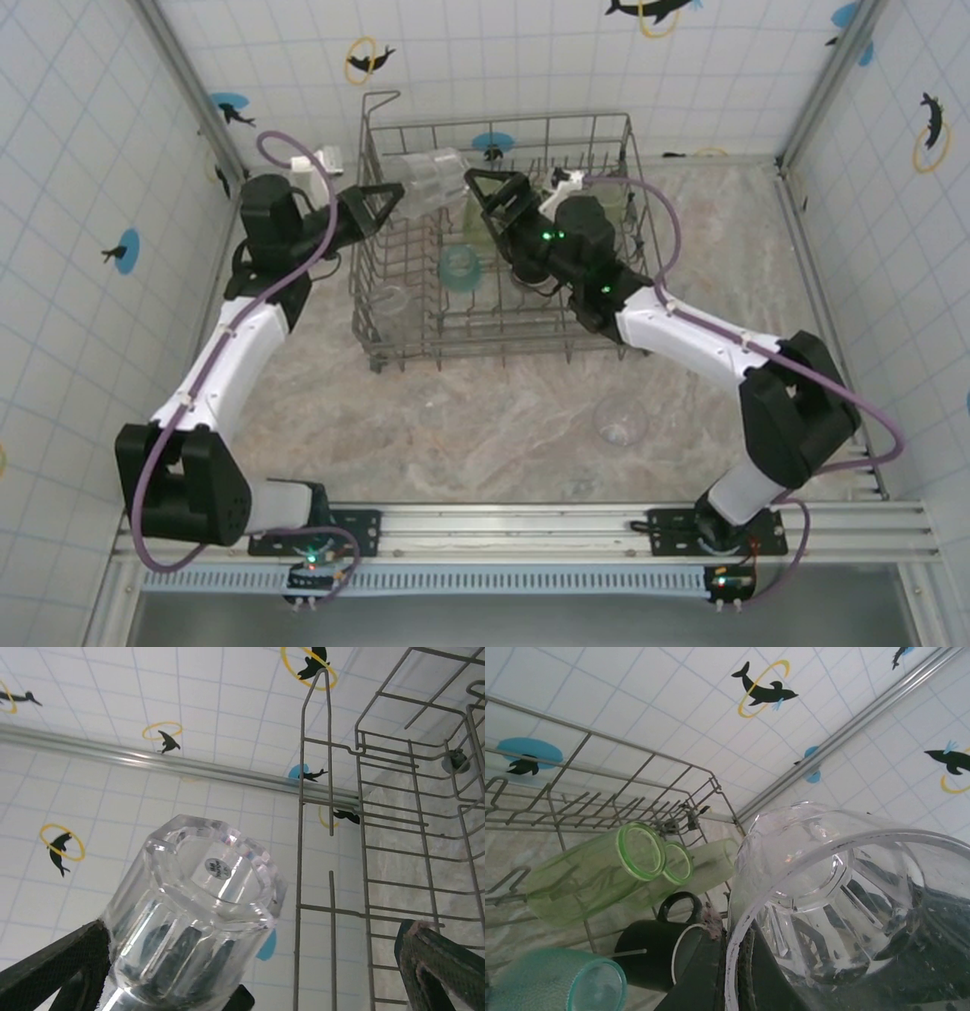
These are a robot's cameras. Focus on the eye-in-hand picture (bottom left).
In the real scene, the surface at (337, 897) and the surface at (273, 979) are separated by 235mm, point to point.
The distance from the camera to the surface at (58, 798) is 677mm.
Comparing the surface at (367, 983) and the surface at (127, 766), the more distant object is the surface at (127, 766).
